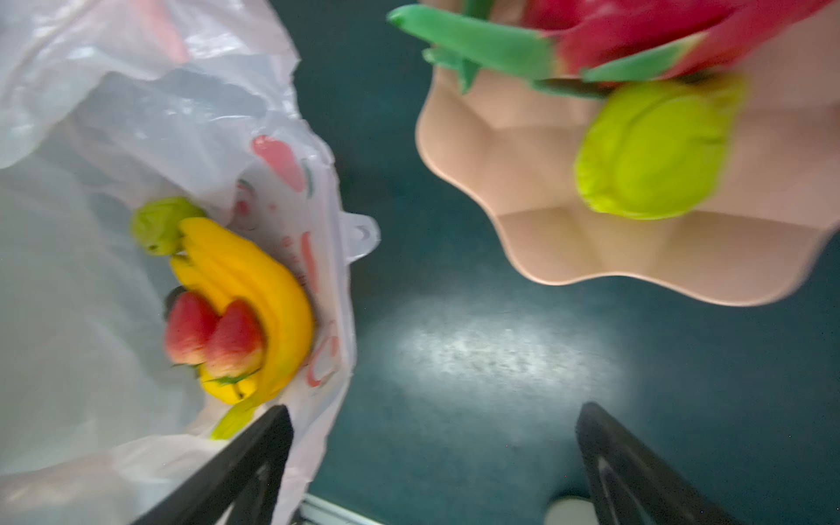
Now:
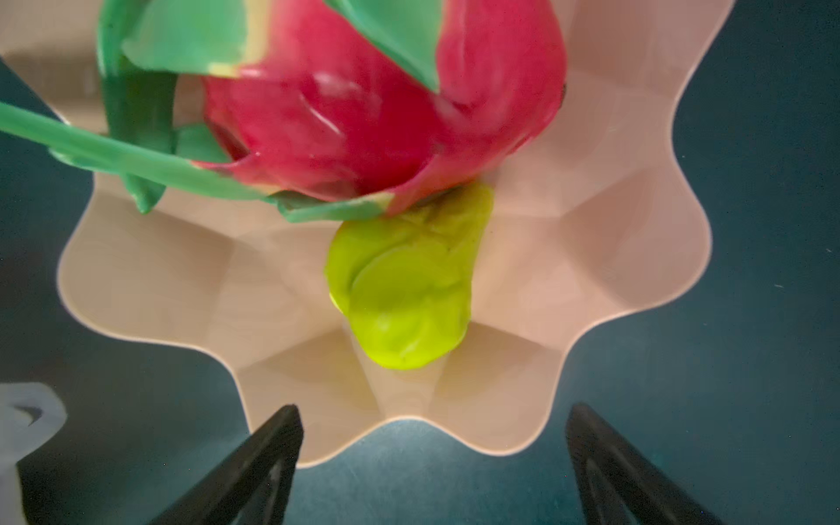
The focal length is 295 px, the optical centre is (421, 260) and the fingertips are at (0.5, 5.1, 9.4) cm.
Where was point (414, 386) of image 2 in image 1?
[636, 251]
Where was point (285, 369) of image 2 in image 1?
[526, 226]
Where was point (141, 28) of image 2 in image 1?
out of view
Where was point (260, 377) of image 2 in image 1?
[512, 225]
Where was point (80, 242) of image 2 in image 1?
[428, 114]
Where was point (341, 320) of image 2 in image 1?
[571, 197]
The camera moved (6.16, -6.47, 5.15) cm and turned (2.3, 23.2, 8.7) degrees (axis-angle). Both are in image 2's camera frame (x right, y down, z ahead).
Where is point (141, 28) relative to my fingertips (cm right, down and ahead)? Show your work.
In image 1: out of view, so can't triangulate
Depth ≈ 8.4 cm
Right of the camera ≈ -8.0 cm
Down from the camera ≈ -6.2 cm
From the fingertips = (right, down, depth) − fingertips = (-8.0, -6.2, 8.4) − (0.5, 5.1, 9.4) = (-8.5, -11.3, -1.0) cm
Would closing now pinch that exact spot? no
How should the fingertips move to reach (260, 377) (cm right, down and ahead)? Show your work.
In image 1: (512, 225)
Lens distortion: small, but non-square pixels can throw off triangulation
Depth ≈ 13.6 cm
Right of the camera ≈ -7.4 cm
Down from the camera ≈ 5.1 cm
From the fingertips = (right, down, depth) − fingertips = (-7.4, 5.1, 13.6) − (0.5, 5.1, 9.4) = (-7.9, 0.0, 4.2) cm
Would closing now pinch that exact spot? no
